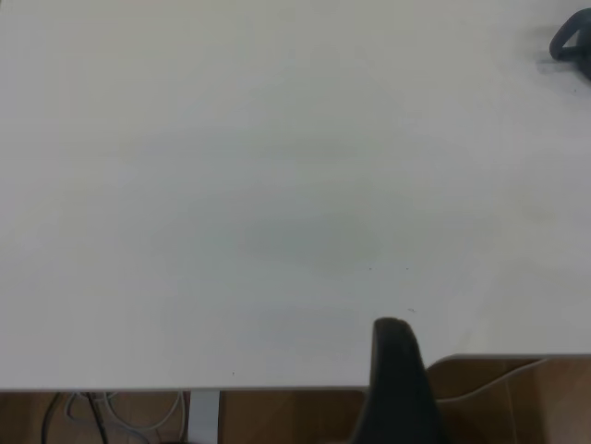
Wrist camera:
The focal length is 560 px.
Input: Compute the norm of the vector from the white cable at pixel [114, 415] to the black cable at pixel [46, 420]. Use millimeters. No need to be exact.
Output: 146
